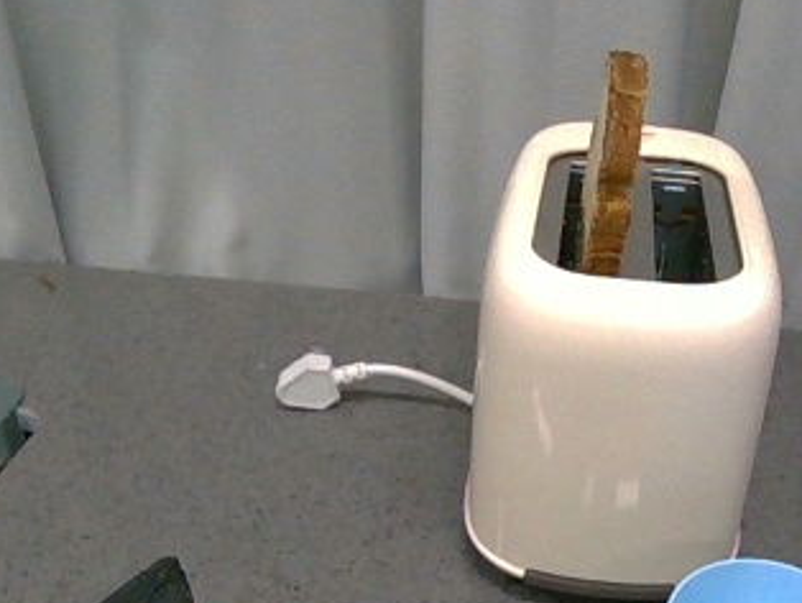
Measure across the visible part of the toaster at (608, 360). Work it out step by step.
Real span ≈ 12.3 cm
Edge pixels: (479, 348), (769, 375)
Span in the image = √((769 − 479)² + (375 − 348)²) = 291 px
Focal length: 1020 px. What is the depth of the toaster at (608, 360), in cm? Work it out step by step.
Distance = focal length × real span / span in the image = 1020 × 12.3 / 291 = 43.1 cm
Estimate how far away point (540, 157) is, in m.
0.51
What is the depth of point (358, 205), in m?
0.72
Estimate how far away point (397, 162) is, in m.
0.70
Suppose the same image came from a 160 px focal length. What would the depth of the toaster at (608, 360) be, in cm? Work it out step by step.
Distance = focal length × real span / span in the image = 160 × 12.3 / 291 = 6.8 cm
